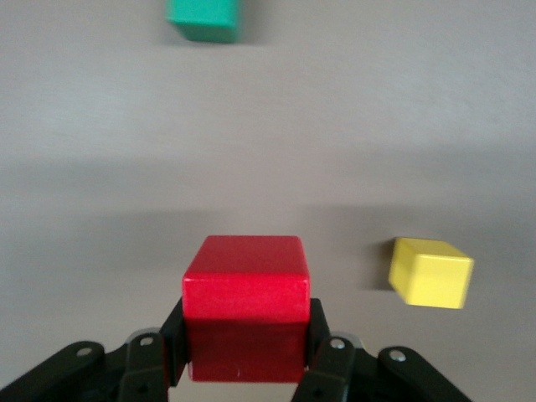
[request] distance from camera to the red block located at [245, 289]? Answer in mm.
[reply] The depth is 128mm.
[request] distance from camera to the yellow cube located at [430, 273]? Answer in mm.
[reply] The depth is 292mm.
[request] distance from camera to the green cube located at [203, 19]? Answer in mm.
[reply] The depth is 249mm.
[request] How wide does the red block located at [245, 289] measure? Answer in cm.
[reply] Something like 5.2cm.
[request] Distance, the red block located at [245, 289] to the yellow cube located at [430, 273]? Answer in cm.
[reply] ~22.6cm
